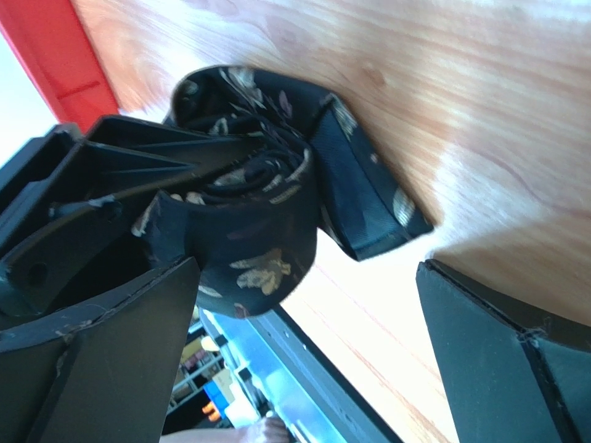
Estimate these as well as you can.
1. Work out how far the spot at pixel (x=76, y=245) is from the camera's viewpoint.
A) 14.3 centimeters
B) 9.9 centimeters
C) 6.9 centimeters
D) 20.7 centimeters
A) 14.3 centimeters
2. Estimate the real-world distance between the spot at pixel (x=528, y=394) and the spot at pixel (x=114, y=357).
A) 18.8 centimeters
B) 40.5 centimeters
C) 4.1 centimeters
D) 8.8 centimeters
D) 8.8 centimeters
3. Where along the depth axis is the spot at pixel (x=140, y=260), counting from the camera?
A) 34.6 centimeters
B) 17.6 centimeters
C) 4.6 centimeters
D) 9.0 centimeters
B) 17.6 centimeters
